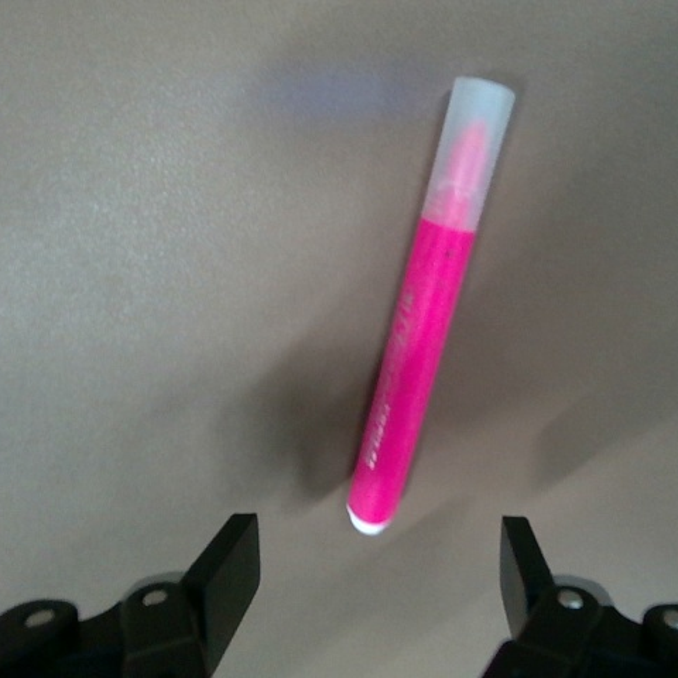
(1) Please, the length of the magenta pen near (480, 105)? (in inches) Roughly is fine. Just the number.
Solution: 5
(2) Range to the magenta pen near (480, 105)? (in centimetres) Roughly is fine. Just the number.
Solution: 14
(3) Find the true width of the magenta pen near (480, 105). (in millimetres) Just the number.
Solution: 16
